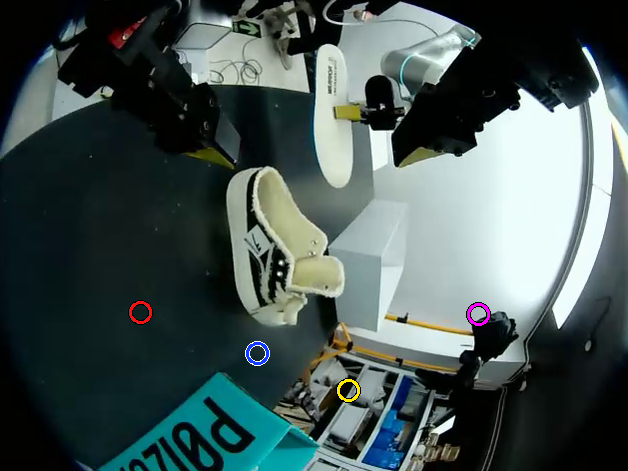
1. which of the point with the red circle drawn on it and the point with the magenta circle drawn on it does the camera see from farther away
The point with the magenta circle drawn on it.
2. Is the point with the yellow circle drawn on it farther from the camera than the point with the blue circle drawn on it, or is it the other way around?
The point with the yellow circle drawn on it.
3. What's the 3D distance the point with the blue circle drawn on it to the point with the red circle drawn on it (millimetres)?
246 millimetres.
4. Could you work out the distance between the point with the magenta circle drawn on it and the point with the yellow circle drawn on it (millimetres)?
1822 millimetres.
